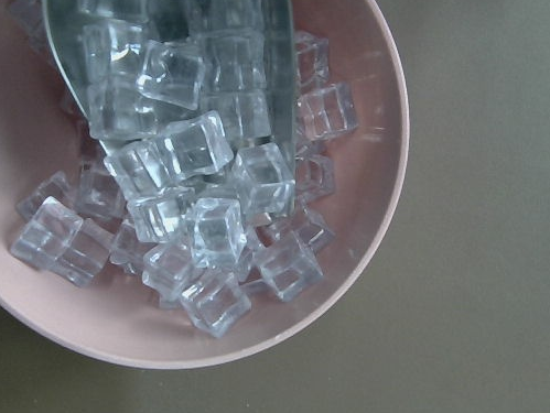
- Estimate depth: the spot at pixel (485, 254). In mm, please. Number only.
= 328
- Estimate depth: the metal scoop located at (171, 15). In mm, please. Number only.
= 215
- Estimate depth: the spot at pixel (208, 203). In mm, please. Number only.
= 226
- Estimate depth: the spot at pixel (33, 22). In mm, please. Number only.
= 228
